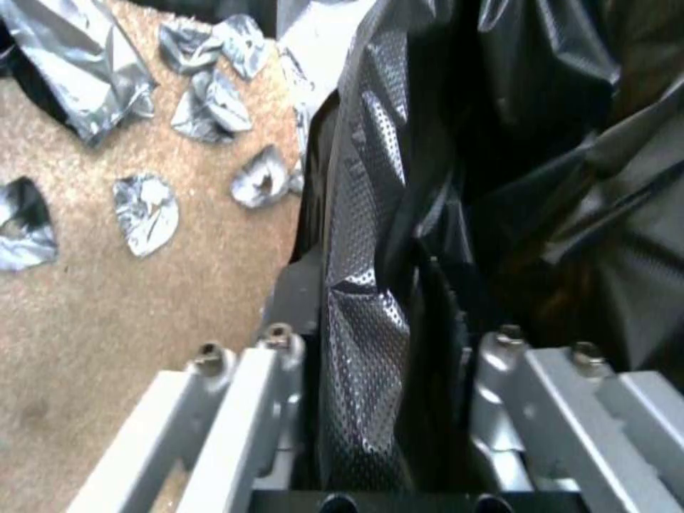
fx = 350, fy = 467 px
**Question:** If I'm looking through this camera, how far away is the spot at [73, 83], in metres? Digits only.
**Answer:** 0.250

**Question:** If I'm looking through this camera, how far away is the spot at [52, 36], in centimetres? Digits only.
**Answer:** 23.6

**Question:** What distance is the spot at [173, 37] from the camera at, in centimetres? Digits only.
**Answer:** 36.3

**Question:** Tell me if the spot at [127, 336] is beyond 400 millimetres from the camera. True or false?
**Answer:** False

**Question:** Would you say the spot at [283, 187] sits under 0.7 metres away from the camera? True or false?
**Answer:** True

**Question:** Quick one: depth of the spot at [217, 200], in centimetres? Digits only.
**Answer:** 33.6

